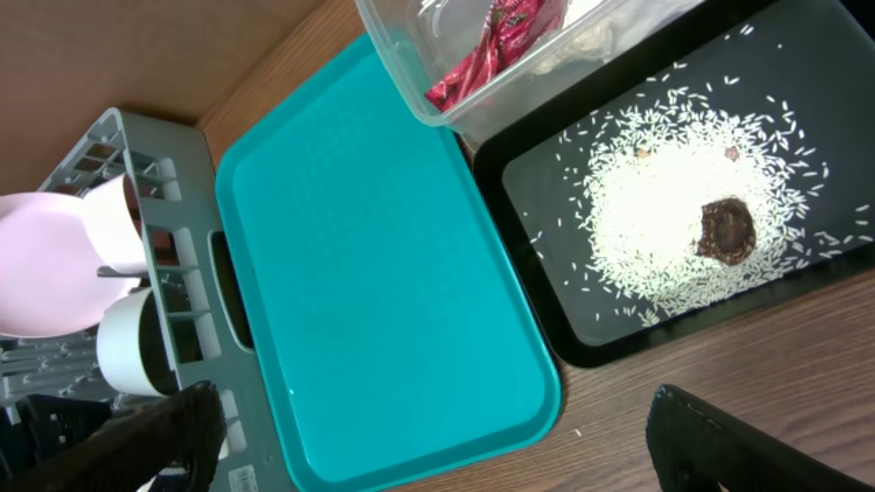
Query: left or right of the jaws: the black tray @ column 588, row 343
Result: right
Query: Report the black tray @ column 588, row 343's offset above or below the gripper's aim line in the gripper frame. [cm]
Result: 13.9 cm down
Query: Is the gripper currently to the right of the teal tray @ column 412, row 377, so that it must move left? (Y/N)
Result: Y
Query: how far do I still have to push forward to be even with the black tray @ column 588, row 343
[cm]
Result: 20.5 cm
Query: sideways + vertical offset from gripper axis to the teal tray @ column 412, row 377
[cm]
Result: 2.1 cm left and 21.0 cm down
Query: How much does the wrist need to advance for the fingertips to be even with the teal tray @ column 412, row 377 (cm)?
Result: 24.8 cm
